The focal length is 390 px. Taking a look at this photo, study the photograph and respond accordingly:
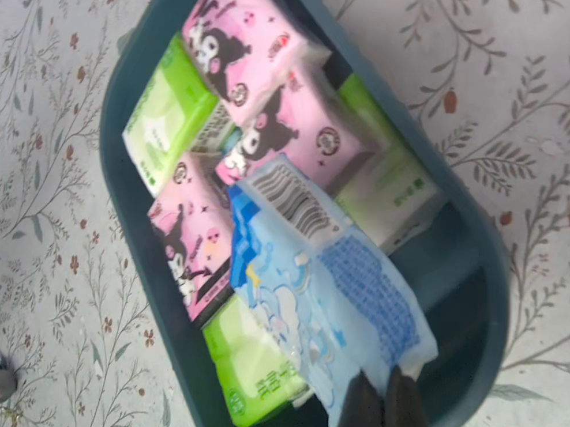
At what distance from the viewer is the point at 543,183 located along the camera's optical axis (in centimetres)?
15.0

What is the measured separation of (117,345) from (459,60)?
356 mm

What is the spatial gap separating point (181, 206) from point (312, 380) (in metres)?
0.139

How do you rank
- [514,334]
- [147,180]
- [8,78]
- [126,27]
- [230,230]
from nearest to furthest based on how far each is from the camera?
[514,334] < [230,230] < [147,180] < [126,27] < [8,78]

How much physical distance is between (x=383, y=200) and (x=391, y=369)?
9.1cm

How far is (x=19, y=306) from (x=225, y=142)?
41.4cm

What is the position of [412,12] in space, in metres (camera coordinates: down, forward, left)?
(-0.101, 0.192, -0.068)

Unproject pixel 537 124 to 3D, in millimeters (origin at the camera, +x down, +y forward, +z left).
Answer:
(-37, 151, -112)

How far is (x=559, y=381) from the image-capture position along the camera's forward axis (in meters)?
0.148

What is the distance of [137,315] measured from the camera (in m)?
0.370

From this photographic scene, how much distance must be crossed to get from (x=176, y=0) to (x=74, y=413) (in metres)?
0.377

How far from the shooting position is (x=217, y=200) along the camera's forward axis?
210 millimetres

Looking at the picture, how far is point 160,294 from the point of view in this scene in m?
0.229

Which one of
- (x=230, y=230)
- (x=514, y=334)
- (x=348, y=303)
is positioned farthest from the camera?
(x=230, y=230)

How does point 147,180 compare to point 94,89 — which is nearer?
point 147,180

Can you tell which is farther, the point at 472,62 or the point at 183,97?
the point at 183,97

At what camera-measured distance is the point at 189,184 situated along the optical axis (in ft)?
0.700

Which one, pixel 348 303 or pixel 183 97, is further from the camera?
pixel 183 97

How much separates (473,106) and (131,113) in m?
0.204

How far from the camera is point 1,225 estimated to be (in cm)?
57.5

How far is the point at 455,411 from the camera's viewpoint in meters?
0.117

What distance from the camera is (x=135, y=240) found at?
0.796 ft

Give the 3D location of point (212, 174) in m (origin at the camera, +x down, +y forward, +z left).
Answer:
(-0.020, 0.216, 0.035)
